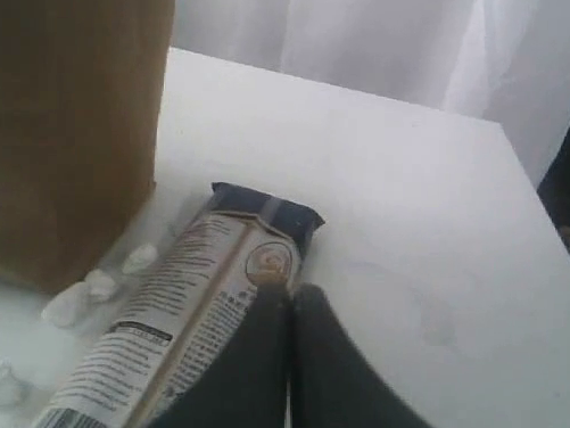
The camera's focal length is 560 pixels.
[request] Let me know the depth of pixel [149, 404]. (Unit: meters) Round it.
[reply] Pixel [149, 404] has a depth from the camera of 0.28 meters.
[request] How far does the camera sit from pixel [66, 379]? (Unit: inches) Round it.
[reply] Along the camera's viewing axis, pixel [66, 379] is 12 inches out.
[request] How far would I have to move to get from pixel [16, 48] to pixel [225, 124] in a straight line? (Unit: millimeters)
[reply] Pixel [16, 48] and pixel [225, 124] sit about 343 millimeters from each other.
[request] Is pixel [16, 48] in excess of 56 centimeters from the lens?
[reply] No
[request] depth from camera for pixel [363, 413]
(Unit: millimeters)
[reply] Pixel [363, 413] appears at a camera distance of 74 millimeters.
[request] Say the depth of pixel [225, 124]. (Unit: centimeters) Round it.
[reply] Along the camera's viewing axis, pixel [225, 124] is 58 centimeters out.
